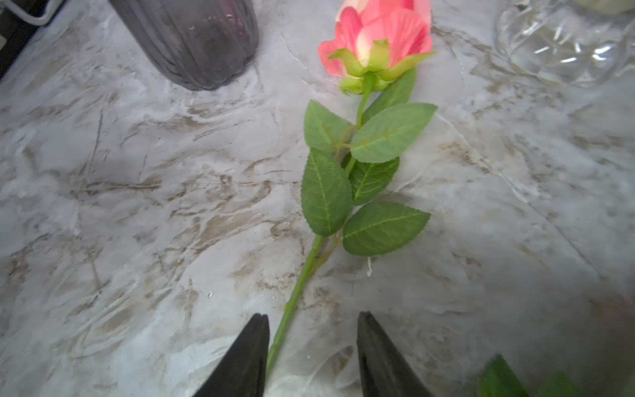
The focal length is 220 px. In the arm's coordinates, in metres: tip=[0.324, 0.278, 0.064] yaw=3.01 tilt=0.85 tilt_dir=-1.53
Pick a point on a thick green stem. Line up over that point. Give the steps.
Thick green stem: at (289, 308)
Where the gripper would land: (328, 314)
Offset right in the picture ~ -0.025 m
Offset up in the picture ~ 0.003 m
Picture right, in the arm's axes = (cos(yaw), sin(yaw)) = (cos(3.01), sin(3.01)) = (-0.991, 0.131)
Picture up, in the arm's axes = (-sin(yaw), cos(yaw)) = (-0.131, -0.991)
Move = offset right * picture right + offset up * picture up = -0.025 * (-0.991, 0.131) + 0.003 * (-0.131, -0.991) = (0.024, -0.006) m
Goal = tip + move = (0.324, 0.278) + (0.024, -0.006) = (0.348, 0.272) m
Distance to move = sqrt(0.024**2 + (-0.006)**2) = 0.025 m
Lined up already (within 0.02 m)? 0.025 >= 0.02, so no
